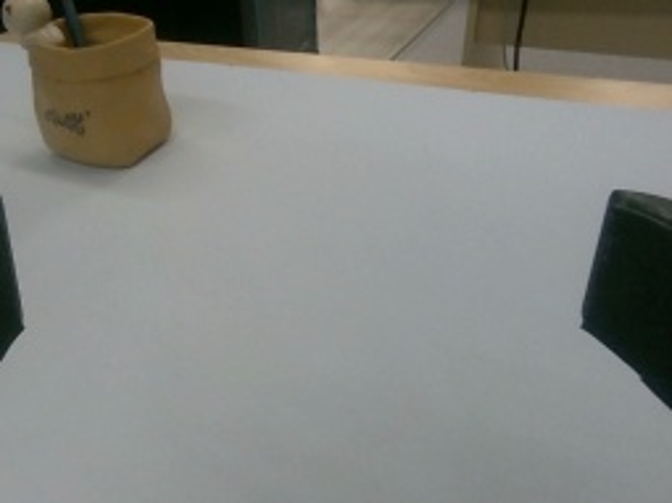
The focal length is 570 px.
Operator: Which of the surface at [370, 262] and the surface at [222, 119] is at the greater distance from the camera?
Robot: the surface at [222, 119]
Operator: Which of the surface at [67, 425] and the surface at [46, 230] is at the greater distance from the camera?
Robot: the surface at [46, 230]
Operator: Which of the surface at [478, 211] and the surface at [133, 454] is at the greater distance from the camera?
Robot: the surface at [478, 211]
